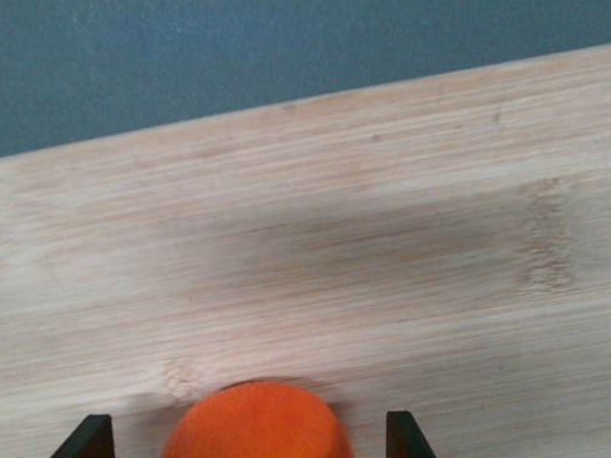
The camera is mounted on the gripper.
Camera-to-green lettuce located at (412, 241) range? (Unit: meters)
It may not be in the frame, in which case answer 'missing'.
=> missing
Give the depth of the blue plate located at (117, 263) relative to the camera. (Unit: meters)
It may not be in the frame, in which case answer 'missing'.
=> missing
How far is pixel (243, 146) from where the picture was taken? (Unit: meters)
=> Around 0.145 meters.
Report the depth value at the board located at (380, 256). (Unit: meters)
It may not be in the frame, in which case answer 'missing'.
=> Around 0.154 meters.
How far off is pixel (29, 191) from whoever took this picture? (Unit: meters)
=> Around 0.145 meters.
